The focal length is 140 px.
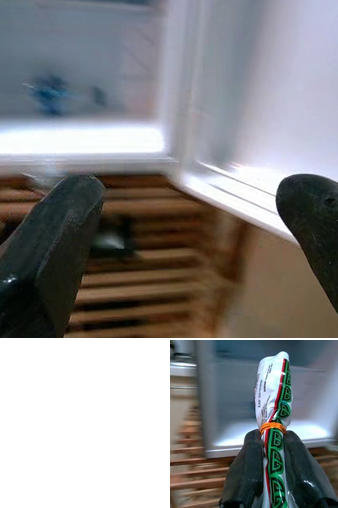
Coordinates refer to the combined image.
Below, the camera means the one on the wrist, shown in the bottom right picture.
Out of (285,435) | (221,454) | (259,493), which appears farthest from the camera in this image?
(221,454)

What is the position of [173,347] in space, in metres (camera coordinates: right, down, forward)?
(-0.517, -0.489, 0.920)

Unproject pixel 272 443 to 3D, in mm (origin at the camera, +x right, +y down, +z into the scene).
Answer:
(10, 11, 76)

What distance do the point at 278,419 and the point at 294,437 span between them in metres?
0.019

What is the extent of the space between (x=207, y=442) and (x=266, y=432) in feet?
0.957

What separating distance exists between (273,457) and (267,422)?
0.028 metres

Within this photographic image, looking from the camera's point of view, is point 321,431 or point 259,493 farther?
point 321,431

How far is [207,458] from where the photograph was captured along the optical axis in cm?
35.8

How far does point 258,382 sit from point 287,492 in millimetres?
83

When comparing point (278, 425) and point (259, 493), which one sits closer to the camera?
point (259, 493)

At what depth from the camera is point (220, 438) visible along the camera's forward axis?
36.6 cm

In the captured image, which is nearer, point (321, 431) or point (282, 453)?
point (282, 453)

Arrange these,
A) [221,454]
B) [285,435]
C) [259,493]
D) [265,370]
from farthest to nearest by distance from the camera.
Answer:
[221,454]
[265,370]
[285,435]
[259,493]

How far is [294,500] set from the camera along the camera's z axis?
0.196 feet

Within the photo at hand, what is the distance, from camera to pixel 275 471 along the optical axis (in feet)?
0.223

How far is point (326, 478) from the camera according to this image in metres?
0.059

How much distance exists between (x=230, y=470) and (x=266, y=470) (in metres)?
0.018

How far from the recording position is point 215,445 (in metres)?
0.356

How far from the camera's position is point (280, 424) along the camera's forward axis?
8.9 centimetres

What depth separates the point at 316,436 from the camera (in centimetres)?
42.3

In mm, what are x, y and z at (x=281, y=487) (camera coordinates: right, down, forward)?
(13, 29, 65)

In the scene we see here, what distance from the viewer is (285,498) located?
0.207 feet

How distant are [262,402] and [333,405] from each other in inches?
16.12
